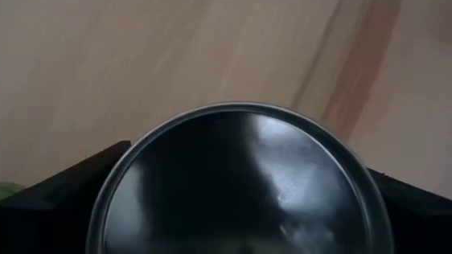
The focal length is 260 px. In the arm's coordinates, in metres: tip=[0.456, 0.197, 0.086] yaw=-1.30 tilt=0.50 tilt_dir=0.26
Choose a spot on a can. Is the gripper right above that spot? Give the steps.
Can: at (239, 182)
Spot straight below the gripper: (220, 157)
Gap right in the picture ≈ 0.001 m
Gap up in the picture ≈ -0.007 m
Picture right, in the arm's axes = (cos(yaw), sin(yaw)) = (cos(-1.30), sin(-1.30)) = (0.267, -0.964)
Picture up, in the arm's axes = (-sin(yaw), cos(yaw)) = (0.964, 0.267)
Move = gap right × picture right + gap up × picture up = 0.001 × (0.267, -0.964) + (-0.007) × (0.964, 0.267) = (-0.006, -0.003) m
Target = tip + move = (0.456, 0.197) + (-0.006, -0.003) = (0.450, 0.194) m
Length of the move = √((-0.006)² + (-0.003)²) = 0.007 m
Lined up (within 0.02 m)? 0.007 < 0.02, so yes
